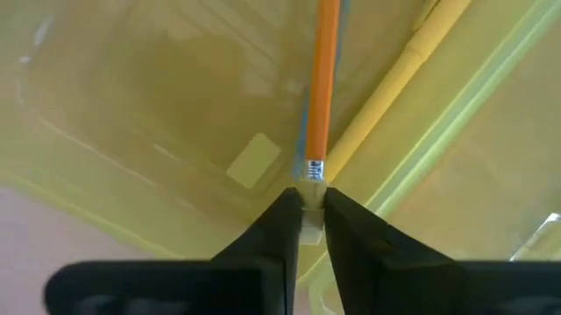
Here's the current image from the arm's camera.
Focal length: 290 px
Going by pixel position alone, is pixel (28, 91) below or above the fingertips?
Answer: above
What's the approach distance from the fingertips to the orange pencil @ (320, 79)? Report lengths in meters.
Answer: about 0.009 m
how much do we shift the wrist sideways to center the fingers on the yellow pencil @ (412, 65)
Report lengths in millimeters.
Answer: 47 mm right
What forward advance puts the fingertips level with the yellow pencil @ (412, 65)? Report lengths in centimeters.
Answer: about 3.4 cm
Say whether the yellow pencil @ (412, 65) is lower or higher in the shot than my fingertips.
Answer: higher
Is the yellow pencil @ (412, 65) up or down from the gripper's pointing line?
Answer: up
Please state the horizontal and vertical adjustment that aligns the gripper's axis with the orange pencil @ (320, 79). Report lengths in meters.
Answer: 0.004 m right and 0.046 m up
